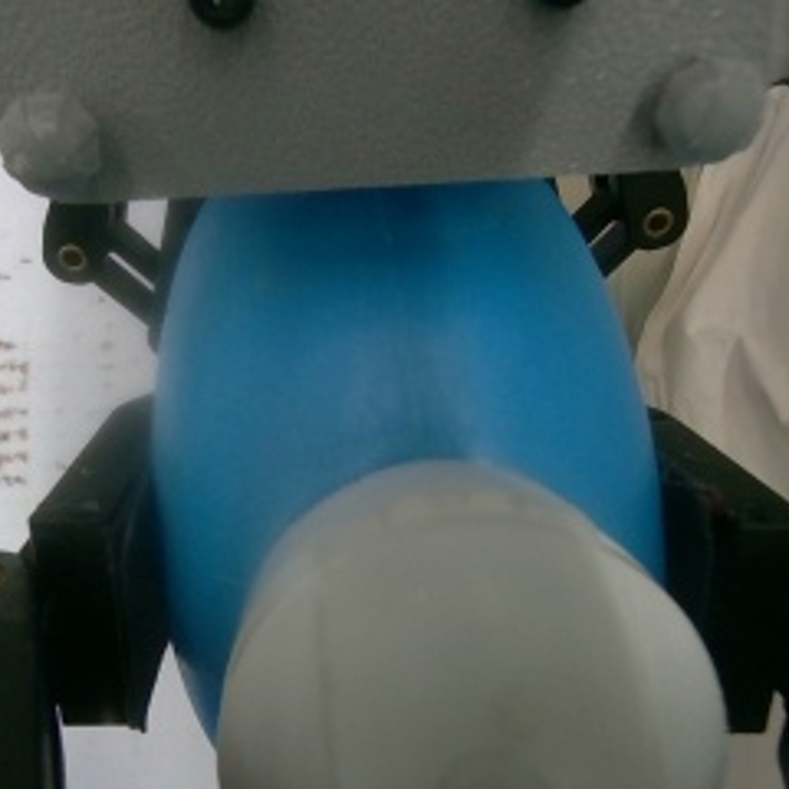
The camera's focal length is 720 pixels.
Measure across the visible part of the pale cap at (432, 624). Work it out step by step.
Actual span ≈ 3.6 cm
Edge pixels: (241, 624), (688, 624)
Span in pixels = 688 - 241 = 447 px
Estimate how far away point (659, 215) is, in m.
0.098
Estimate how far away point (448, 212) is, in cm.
7.8
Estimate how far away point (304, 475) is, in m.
0.071
